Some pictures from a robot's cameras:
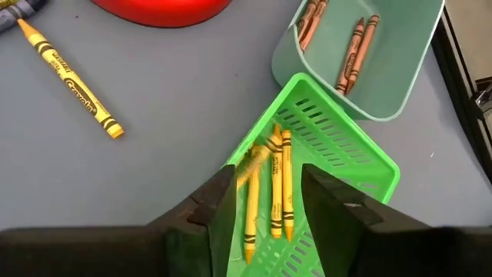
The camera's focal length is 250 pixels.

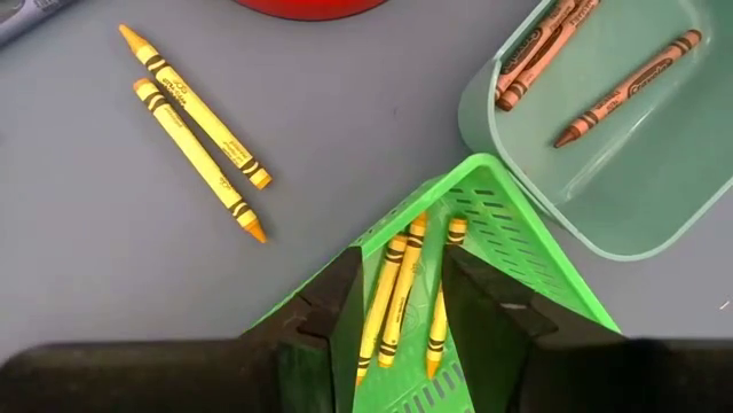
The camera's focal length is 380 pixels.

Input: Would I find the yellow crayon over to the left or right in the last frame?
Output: left
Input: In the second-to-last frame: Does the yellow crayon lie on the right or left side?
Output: left
